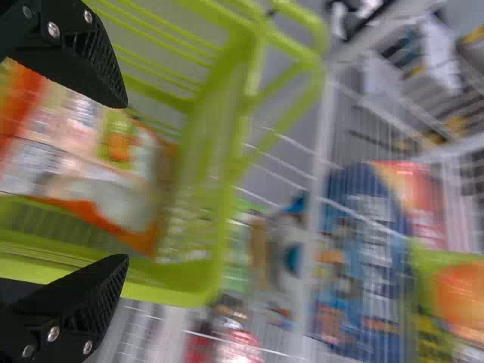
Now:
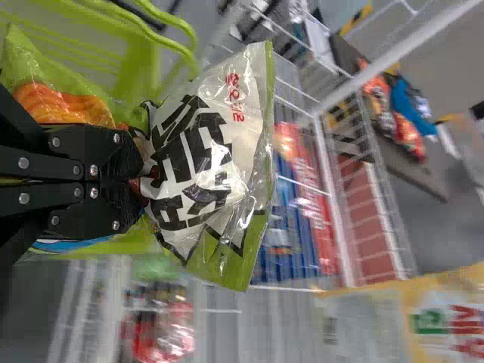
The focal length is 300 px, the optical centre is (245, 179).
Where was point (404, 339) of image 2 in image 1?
out of view
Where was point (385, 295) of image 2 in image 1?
out of view
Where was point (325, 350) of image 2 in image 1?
out of view
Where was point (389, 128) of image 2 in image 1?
out of view
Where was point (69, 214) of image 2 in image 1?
on the gripper
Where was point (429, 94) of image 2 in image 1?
out of view
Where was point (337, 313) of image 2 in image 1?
out of view
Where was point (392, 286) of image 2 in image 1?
out of view
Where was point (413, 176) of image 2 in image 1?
out of view
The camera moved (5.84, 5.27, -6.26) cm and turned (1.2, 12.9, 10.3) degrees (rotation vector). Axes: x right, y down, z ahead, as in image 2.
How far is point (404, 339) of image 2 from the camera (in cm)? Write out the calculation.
Match in image 1: out of view, so can't triangulate
Depth ≈ 28.9 cm
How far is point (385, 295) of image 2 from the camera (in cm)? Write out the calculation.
Match in image 1: out of view, so can't triangulate
Depth ≈ 31.8 cm
